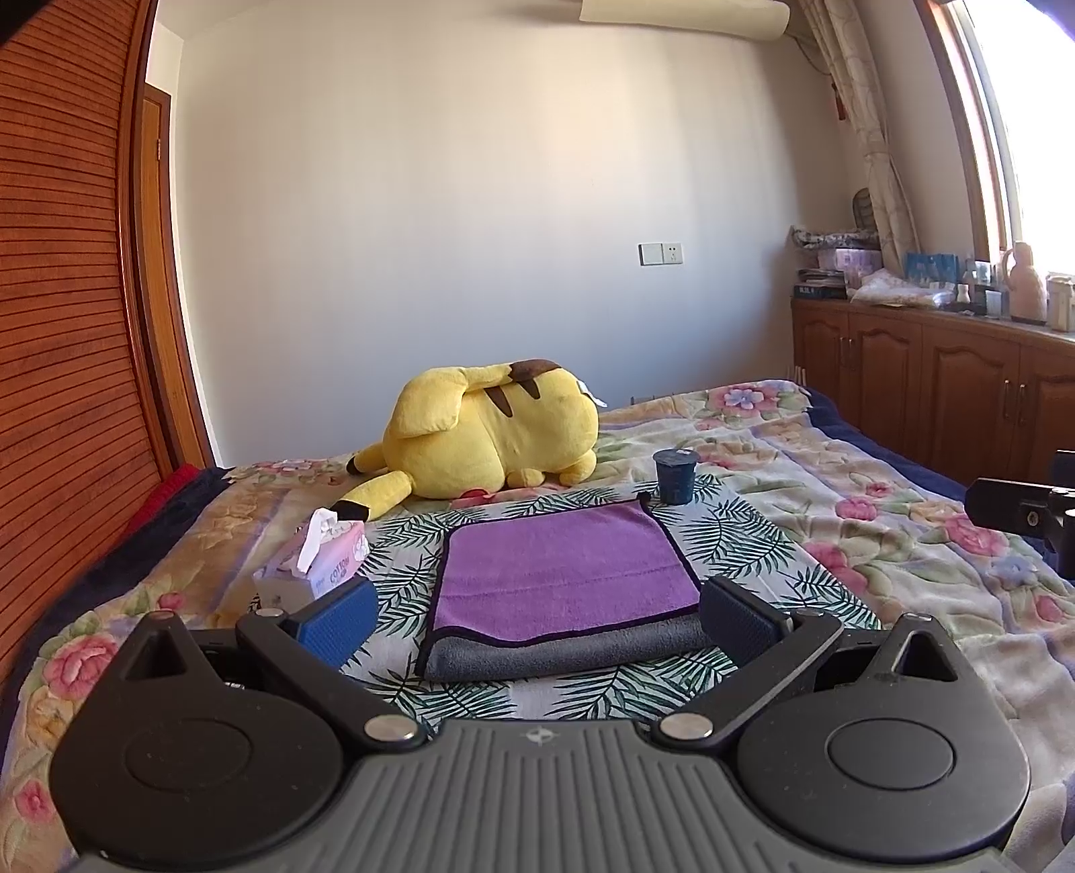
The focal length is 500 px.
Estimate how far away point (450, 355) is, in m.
1.77
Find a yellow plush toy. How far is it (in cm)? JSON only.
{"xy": [491, 430], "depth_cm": 84.0}
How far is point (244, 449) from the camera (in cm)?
179.9
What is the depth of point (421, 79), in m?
1.41
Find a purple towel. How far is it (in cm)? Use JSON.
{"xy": [562, 571], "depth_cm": 55.1}
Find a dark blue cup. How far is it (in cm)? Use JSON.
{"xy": [676, 476], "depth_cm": 67.2}
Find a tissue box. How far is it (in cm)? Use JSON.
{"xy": [320, 561], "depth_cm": 52.0}
